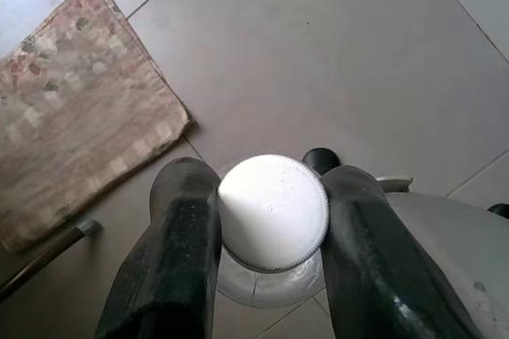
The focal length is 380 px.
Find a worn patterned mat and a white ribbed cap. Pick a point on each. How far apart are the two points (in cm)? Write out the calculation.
Worn patterned mat: at (56, 116), depth ≈ 67.6 cm
White ribbed cap: at (273, 211), depth ≈ 8.5 cm
Gap in the image plane ≈ 35.8 cm
Depth gap = 67.6 − 8.5 = 59.1 cm
Total distance = √(gap in the image plane² + depth gap²) = √(35.8² + 59.1²) = 69.1 cm
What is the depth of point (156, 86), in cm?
65.8
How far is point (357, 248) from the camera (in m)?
0.068
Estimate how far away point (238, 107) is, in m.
0.651
